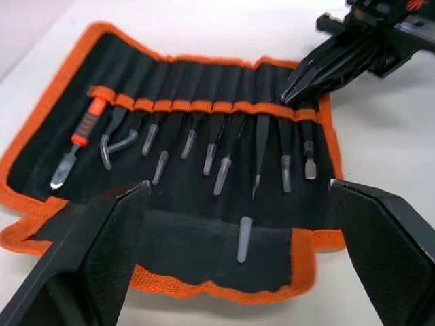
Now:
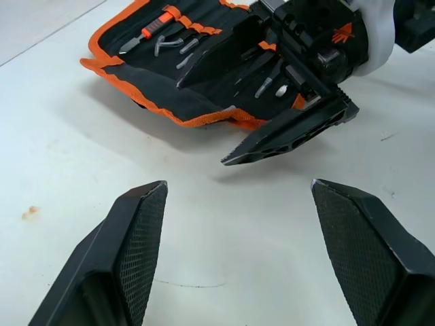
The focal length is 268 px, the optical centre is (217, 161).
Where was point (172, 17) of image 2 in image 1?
[107, 103]
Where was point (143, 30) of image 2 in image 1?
[74, 137]
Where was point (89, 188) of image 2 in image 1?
out of view
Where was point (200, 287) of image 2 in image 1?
out of view
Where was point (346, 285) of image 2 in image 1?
on the gripper
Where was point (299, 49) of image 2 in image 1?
moved
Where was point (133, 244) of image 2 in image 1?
on the gripper
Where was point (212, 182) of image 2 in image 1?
out of view
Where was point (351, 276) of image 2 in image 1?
on the gripper
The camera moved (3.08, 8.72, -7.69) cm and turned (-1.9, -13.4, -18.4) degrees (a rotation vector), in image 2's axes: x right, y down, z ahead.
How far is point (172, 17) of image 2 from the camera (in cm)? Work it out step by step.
Same point in image 1: (107, 103)
Lens distortion: small
Corrected for the turn = (107, 103) rotated by (1.9, 13.4, 18.4) degrees = (197, 77)
Parallax in y = 77 - 17 = 60 px
Pixels from centre = 77 - 161 = -84 px
Depth = (focal length × move down - pixels from centre × move ahead) / parallax = (268 × 8.72 - (-84) × (-7.69)) / 60 = (2336.96 - 645.96) / 60 = 1691 / 60 = 28.2 cm
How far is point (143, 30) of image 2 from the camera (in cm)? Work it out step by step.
Same point in image 1: (74, 137)
Lens distortion: small
Corrected for the turn = (74, 137) rotated by (1.9, 13.4, 18.4) degrees = (160, 99)
Parallax in y = 99 - 30 = 69 px
Pixels from centre = 99 - 161 = -62 px
Depth = (focal length × move down - pixels from centre × move ahead) / parallax = (268 × 8.72 - (-62) × (-7.69)) / 69 = (2336.96 - 476.78) / 69 = 1860.18 / 69 = 27.0 cm
